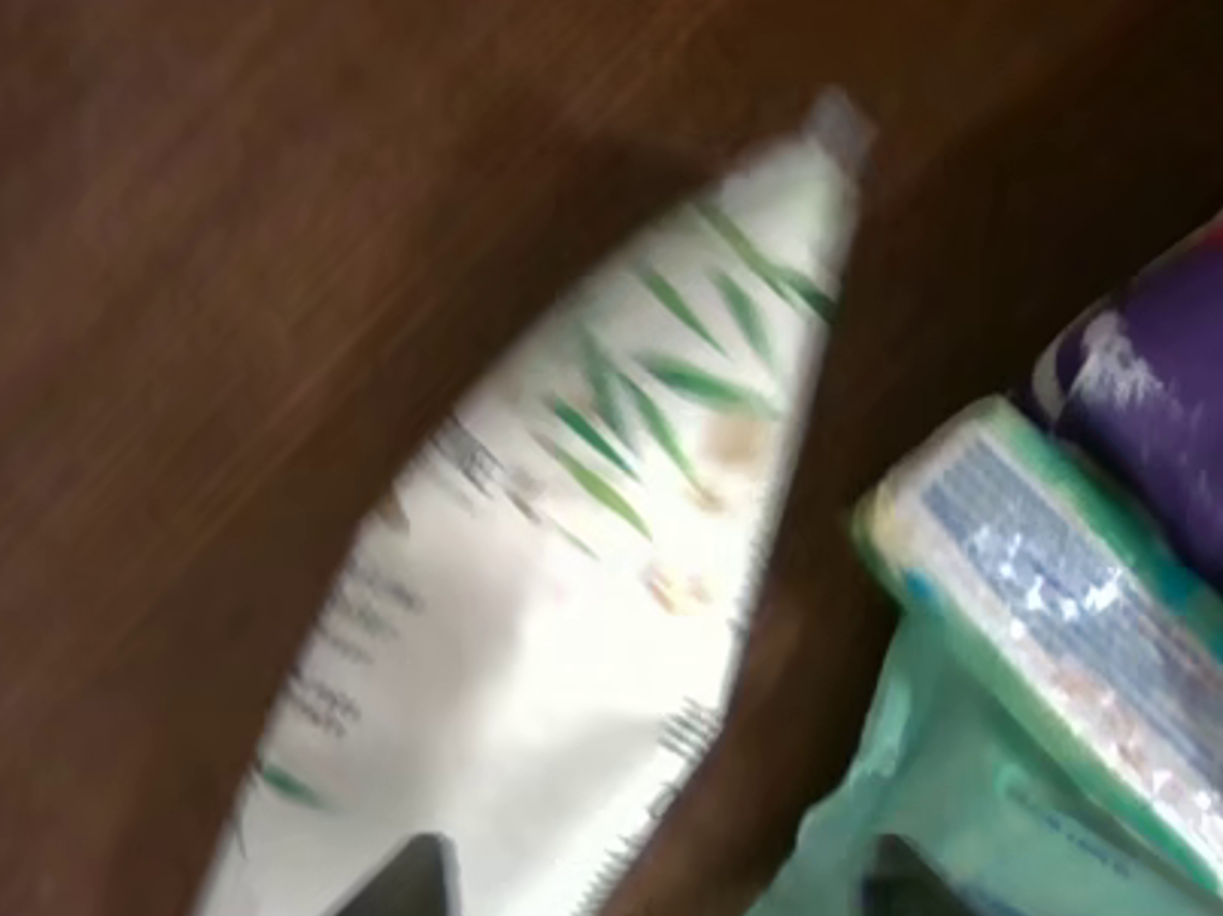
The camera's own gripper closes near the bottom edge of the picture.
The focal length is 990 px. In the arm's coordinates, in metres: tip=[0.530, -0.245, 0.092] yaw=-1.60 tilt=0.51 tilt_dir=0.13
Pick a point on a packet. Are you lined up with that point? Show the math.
Packet: pixel (502, 708)
Spot straight below the gripper: (676, 778)
Error right in the picture ≈ -0.025 m
Error up in the picture ≈ 0.011 m
Picture right, in the arm's axes = (cos(yaw), sin(yaw)) = (cos(-1.60), sin(-1.60)) = (-0.029, -1.000)
Picture up, in the arm's axes = (-sin(yaw), cos(yaw)) = (1.000, -0.029)
Move = error right × picture right + error up × picture up = -0.025 × (-0.029, -1.000) + 0.011 × (1.000, -0.029) = (0.012, 0.025) m
New position = tip + move = (0.530, -0.245) + (0.012, 0.025) = (0.542, -0.220) m
Distance to move = √(0.012² + 0.025²) = 0.028 m
Lined up (within 0.02 m)? 0.028 ≥ 0.02, so no
